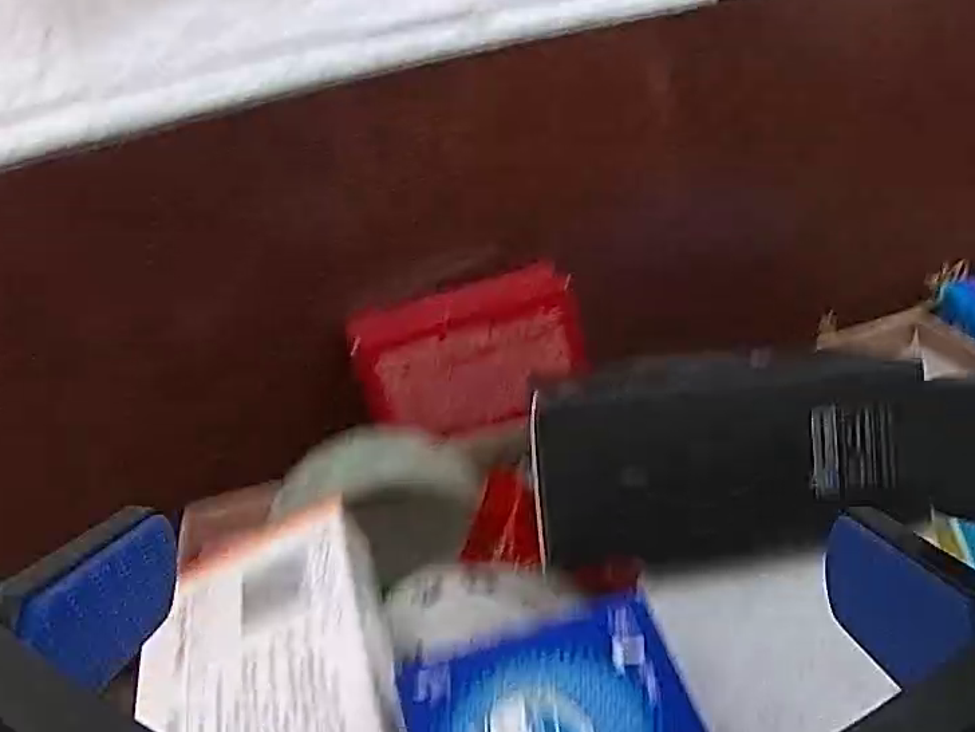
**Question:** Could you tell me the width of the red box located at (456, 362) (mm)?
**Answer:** Around 63 millimetres, I'd say.

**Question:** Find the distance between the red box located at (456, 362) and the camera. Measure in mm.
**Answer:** Its depth is about 440 millimetres.

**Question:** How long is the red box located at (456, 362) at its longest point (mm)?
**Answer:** Probably 100 millimetres.

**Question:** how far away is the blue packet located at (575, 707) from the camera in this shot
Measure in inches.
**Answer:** 7.1 inches.

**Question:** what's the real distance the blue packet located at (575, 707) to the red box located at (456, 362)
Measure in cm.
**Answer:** About 26.8 centimetres apart.

